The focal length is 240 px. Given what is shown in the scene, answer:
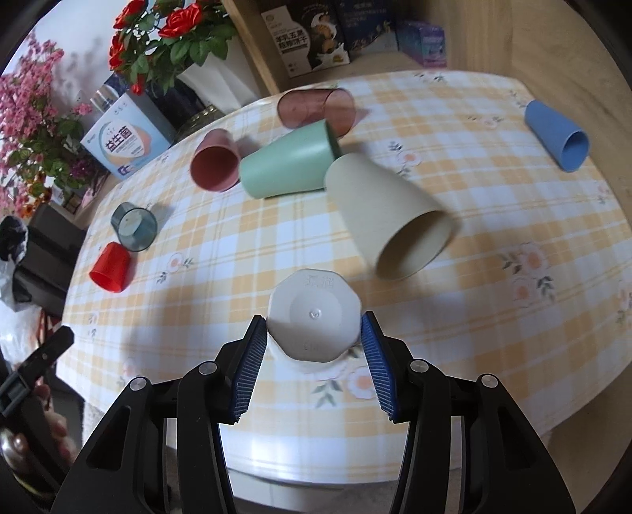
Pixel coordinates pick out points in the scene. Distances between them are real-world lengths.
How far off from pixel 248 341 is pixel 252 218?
0.207 m

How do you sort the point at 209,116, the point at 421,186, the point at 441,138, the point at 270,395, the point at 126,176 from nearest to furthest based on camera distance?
1. the point at 270,395
2. the point at 421,186
3. the point at 441,138
4. the point at 209,116
5. the point at 126,176

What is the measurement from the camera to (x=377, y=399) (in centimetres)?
15.9

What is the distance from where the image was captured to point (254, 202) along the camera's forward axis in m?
0.289

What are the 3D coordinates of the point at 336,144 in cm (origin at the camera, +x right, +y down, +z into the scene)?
(2.7, -13.1, 24.9)

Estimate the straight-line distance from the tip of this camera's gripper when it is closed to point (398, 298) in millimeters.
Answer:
92

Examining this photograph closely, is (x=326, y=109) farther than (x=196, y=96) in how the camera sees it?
No

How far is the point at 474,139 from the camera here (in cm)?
23.8

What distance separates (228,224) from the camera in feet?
0.937

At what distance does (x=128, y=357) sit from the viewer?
24.7cm

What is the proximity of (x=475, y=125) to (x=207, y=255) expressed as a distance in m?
0.406

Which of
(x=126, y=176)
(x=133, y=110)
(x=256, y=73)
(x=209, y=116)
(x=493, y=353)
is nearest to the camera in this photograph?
(x=493, y=353)

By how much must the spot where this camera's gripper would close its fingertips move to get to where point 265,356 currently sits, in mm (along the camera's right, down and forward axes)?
(-41, 45, 71)

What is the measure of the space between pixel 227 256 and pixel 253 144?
0.206 m

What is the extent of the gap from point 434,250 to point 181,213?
0.345 m

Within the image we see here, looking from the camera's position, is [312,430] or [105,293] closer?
[312,430]

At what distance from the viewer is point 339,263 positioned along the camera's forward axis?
0.719 feet

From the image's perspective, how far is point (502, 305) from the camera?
0.156 meters

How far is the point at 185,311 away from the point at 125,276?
0.183 metres

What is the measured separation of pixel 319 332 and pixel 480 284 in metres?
0.152

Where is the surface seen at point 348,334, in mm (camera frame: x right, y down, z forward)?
(17, 33, 111)

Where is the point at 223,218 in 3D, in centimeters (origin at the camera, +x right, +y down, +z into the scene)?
(-11.2, -5.7, 29.5)

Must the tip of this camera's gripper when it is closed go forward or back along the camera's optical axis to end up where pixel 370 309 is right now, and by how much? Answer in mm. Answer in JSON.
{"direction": "forward", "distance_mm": 63}

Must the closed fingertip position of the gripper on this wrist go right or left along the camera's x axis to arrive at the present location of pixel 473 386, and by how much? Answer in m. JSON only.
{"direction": "right", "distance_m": 0.057}

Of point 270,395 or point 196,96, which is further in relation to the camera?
point 196,96

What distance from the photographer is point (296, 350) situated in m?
0.106

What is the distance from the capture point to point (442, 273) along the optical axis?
185 mm
